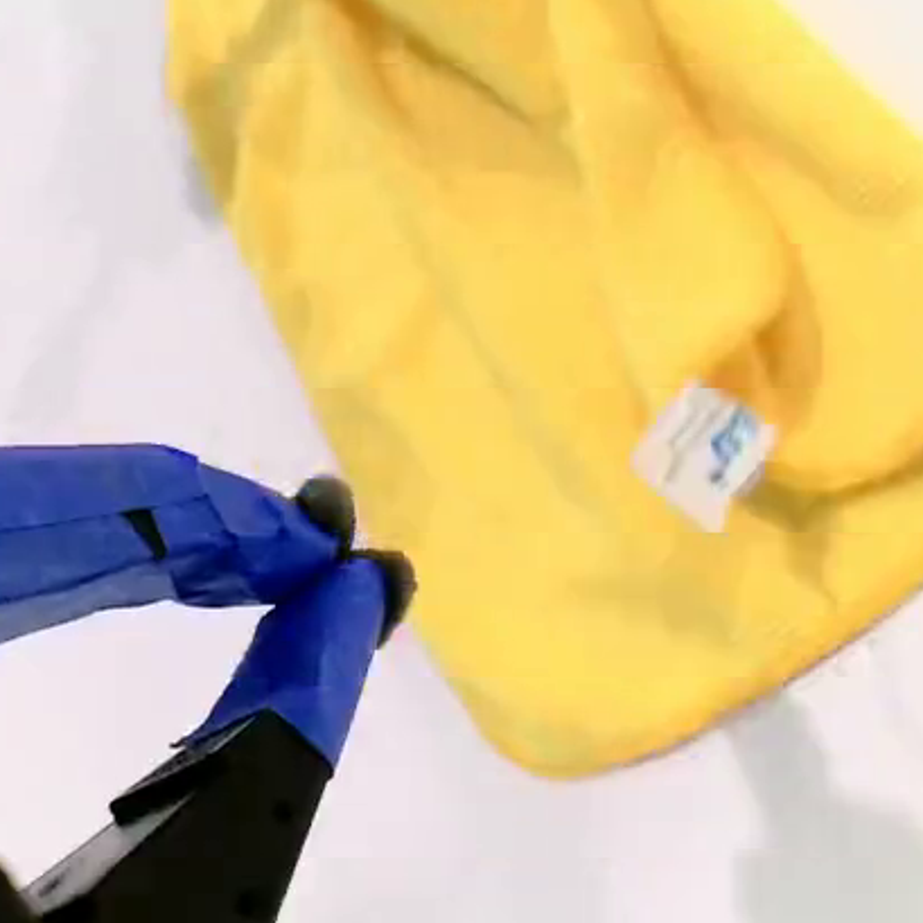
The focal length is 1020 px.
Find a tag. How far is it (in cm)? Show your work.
Position in the image: (702, 454)
Edge pixels: (671, 500), (740, 405)
Span in the image = sqrt((740 - 671)^2 + (500 - 405)^2) = 117 px
Physical span ≈ 2.9 cm
Distance = focal length * physical span / span in the image = 1020 * 2.9 / 117 = 25.3 cm
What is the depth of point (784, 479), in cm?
24.1
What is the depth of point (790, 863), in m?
0.233
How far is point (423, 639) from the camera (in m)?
0.313
